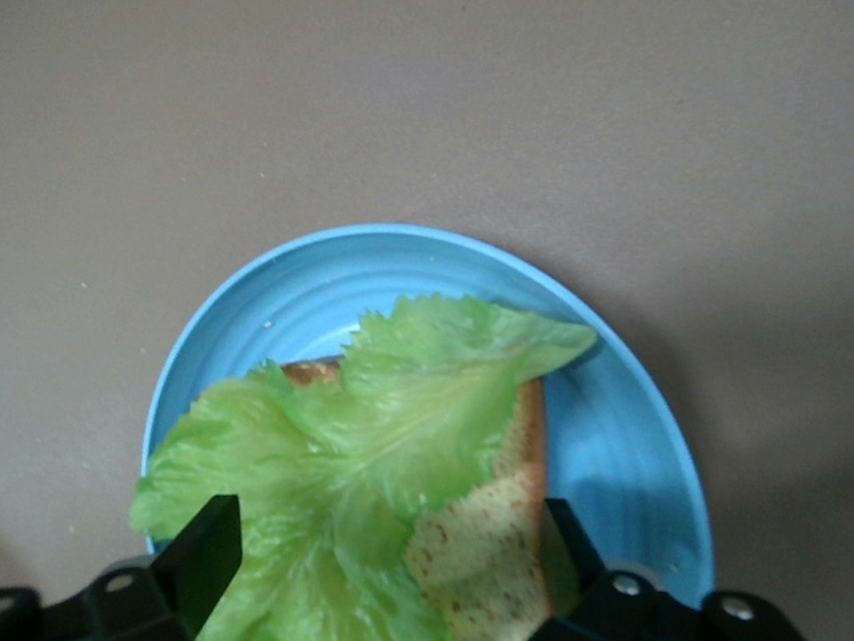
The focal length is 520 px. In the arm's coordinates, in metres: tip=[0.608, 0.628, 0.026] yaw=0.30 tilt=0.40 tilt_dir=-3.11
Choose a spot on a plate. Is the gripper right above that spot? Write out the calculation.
Plate: pixel (621, 464)
Going straight down, the gripper lands at: (396, 510)
Offset right in the image ≈ 0.066 m
Offset up in the image ≈ 0.015 m
Image right, in the arm's axes = (cos(yaw), sin(yaw)) = (cos(0.30), sin(0.30)) = (0.955, 0.296)
Image up, in the arm's axes = (-sin(yaw), cos(yaw)) = (-0.296, 0.955)
Move = offset right × image right + offset up × image up = 0.066 × (0.955, 0.296) + 0.015 × (-0.296, 0.955) = (0.059, 0.034) m
Target = tip + move = (0.608, 0.628) + (0.059, 0.034) = (0.667, 0.662) m
Distance to move = √(0.059² + 0.034²) = 0.068 m
Lined up (within 0.02 m)? 0.068 ≥ 0.02, so no
